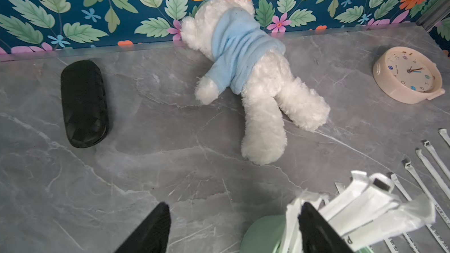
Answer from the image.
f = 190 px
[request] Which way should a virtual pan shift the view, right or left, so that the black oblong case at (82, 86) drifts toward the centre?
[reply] left
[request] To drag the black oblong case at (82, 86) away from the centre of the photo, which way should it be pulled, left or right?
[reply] left
